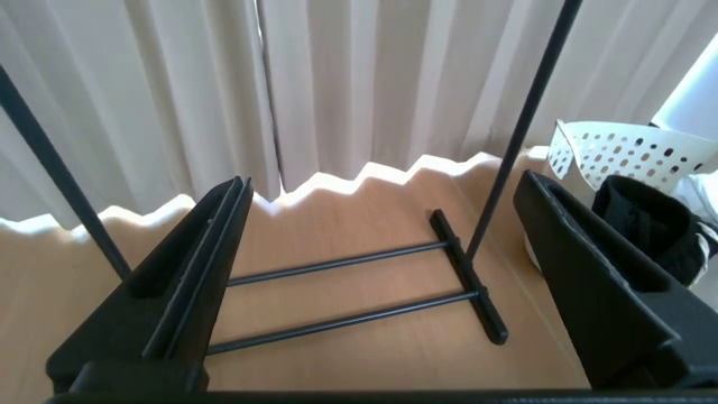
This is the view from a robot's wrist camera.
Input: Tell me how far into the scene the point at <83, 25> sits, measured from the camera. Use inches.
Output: 28.9 inches
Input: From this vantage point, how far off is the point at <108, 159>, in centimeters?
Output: 95.7 centimeters
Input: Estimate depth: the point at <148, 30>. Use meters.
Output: 0.750 meters
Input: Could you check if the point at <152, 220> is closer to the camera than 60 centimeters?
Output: No
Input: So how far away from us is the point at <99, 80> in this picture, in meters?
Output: 0.811 meters
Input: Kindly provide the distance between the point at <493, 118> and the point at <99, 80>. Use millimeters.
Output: 1113 millimeters
